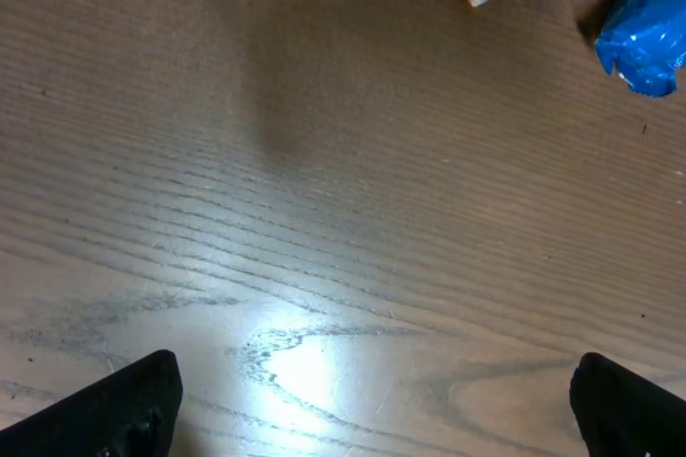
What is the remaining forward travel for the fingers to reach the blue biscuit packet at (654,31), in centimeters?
13.3 centimeters.
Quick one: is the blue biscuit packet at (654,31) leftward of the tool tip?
No.
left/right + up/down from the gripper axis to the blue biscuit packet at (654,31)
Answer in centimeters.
12.7 centimeters to the right; 7.2 centimeters up.
